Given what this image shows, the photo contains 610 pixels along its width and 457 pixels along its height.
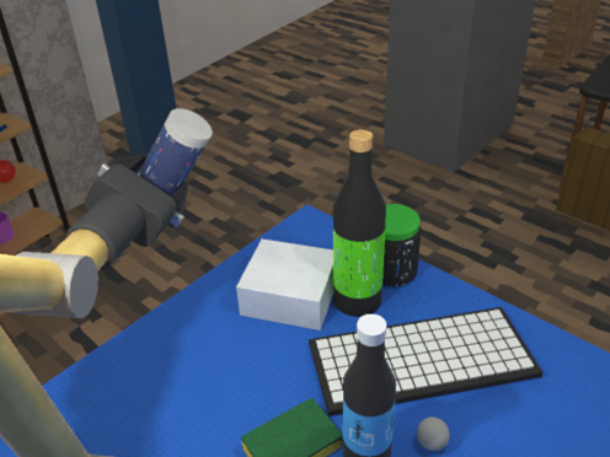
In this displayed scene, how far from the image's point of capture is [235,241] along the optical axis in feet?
8.331

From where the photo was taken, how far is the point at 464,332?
37.50 inches

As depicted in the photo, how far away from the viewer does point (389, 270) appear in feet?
3.378

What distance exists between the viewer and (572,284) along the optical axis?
2289 millimetres

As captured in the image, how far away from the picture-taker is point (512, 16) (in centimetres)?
269.3

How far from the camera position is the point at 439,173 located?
2.870 m

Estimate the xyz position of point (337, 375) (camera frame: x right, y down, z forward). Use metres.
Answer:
(0.045, 0.203, 0.897)

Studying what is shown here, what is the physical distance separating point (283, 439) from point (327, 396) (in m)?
0.093

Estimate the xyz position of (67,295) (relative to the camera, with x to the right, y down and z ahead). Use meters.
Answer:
(-0.225, 0.063, 0.606)

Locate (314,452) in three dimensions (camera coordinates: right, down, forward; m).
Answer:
(0.011, 0.274, 0.795)

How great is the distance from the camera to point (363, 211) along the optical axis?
0.889m

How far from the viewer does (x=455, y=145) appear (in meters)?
2.787

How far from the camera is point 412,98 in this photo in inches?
110.98
